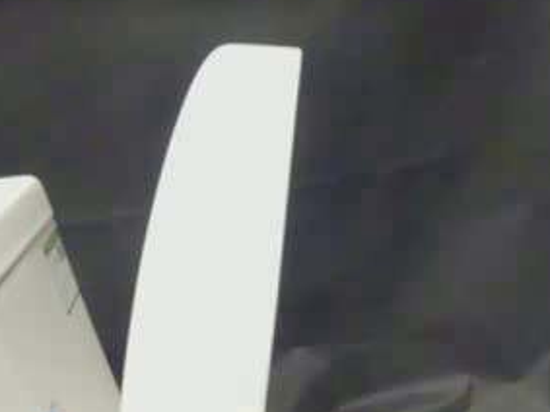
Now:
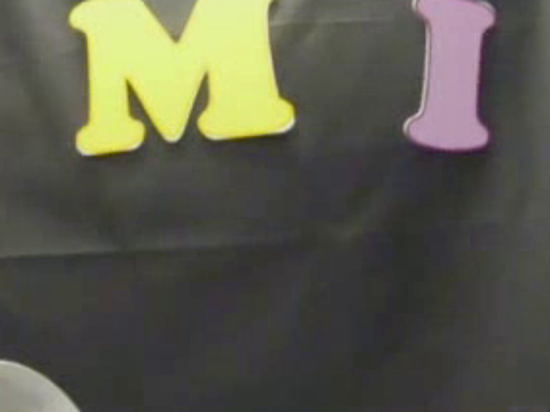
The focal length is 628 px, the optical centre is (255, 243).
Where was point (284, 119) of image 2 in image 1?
out of view
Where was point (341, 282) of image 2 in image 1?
out of view
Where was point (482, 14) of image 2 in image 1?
out of view
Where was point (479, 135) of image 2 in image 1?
out of view
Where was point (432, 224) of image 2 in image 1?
out of view
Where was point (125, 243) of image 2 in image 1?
out of view
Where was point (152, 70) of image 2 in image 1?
out of view
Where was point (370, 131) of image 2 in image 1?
out of view
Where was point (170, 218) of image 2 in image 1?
out of view
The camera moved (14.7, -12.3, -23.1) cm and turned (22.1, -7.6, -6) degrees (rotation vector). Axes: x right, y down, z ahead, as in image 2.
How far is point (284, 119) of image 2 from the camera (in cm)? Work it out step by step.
Same point in image 1: out of view, so can't triangulate
Depth ≈ 102.0 cm
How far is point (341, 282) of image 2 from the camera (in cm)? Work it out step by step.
Same point in image 1: out of view, so can't triangulate
Depth ≈ 105.2 cm
